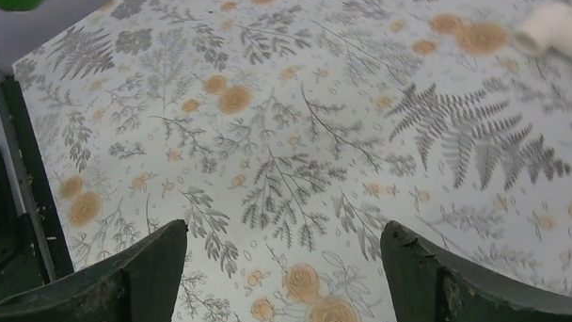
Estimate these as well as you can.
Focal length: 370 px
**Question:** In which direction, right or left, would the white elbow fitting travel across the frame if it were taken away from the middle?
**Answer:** right

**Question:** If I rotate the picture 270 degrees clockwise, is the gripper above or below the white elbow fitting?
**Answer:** below

